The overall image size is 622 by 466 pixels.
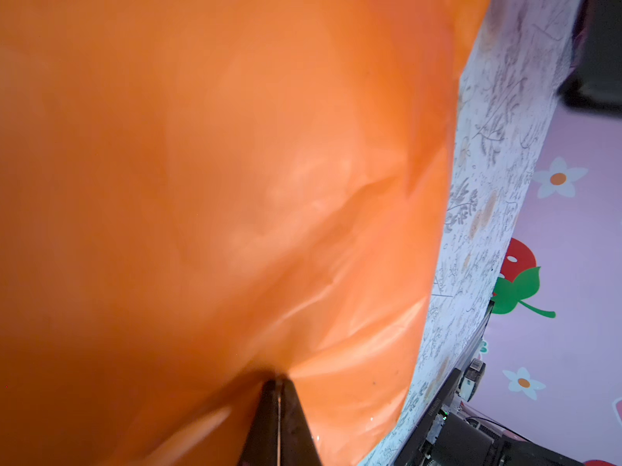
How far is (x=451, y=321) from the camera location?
1.016 feet

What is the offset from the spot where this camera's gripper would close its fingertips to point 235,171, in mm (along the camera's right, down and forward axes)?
(-5, -67, -35)

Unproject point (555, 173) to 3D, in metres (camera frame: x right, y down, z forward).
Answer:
(0.389, -0.089, 0.476)

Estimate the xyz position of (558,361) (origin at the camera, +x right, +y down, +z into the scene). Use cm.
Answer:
(44.9, 22.1, 52.7)

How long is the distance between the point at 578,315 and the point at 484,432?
29.1 centimetres

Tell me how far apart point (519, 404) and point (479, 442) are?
349mm

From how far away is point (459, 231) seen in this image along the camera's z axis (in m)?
0.223

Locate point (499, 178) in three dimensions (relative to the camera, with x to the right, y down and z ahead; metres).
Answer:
(0.180, -0.049, 0.279)

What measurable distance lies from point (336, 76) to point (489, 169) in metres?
0.226

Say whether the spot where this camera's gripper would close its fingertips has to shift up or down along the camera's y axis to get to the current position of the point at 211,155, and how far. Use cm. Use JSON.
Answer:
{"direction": "up", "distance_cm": 6.9}

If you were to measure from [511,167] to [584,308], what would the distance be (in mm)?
351

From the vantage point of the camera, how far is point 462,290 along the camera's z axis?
0.305 meters

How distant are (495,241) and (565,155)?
0.217 m

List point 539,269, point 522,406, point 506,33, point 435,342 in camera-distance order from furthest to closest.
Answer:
point 522,406 → point 539,269 → point 435,342 → point 506,33

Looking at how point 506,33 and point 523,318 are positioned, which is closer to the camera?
point 506,33

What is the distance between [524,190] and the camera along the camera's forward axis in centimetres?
43.9

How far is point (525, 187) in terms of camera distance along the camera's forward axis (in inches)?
16.99

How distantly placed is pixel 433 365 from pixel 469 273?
0.341ft

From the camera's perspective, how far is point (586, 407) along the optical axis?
0.514 metres

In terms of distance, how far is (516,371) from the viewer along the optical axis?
0.576 m

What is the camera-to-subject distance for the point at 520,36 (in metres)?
0.197

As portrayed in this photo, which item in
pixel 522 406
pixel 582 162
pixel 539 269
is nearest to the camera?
pixel 582 162

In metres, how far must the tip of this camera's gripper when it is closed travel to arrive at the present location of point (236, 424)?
0.017

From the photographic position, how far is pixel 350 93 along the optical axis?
0.066 metres

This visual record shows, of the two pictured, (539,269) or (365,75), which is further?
(539,269)

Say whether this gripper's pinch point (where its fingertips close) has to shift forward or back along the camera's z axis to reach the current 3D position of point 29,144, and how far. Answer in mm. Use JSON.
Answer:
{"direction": "back", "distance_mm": 55}

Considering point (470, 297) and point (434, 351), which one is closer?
point (434, 351)
